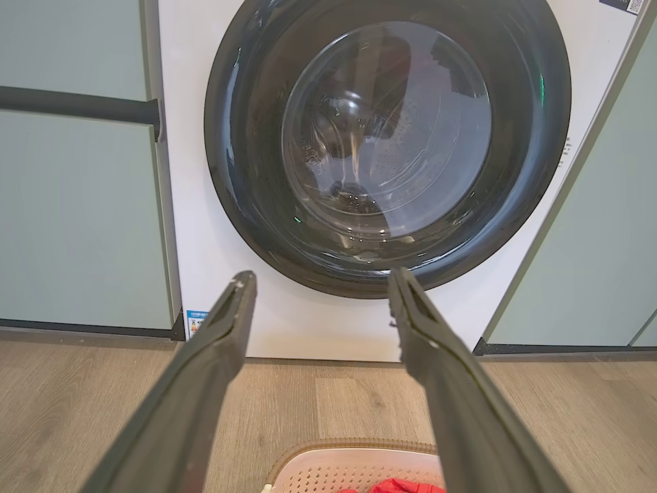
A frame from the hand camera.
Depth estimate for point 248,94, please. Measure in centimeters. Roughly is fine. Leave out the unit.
41
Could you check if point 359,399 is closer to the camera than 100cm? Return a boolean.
True
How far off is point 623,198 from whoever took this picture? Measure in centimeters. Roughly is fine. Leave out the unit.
59
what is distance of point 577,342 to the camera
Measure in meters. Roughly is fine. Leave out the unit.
0.80
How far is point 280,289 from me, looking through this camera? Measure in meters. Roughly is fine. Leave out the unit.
0.60
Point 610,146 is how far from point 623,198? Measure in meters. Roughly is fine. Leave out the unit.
0.12
